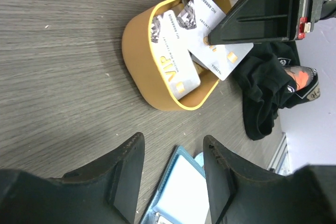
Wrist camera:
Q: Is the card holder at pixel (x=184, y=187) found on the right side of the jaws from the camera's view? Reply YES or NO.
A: YES.
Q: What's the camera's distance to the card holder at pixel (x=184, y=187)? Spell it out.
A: Twenty-three centimetres.
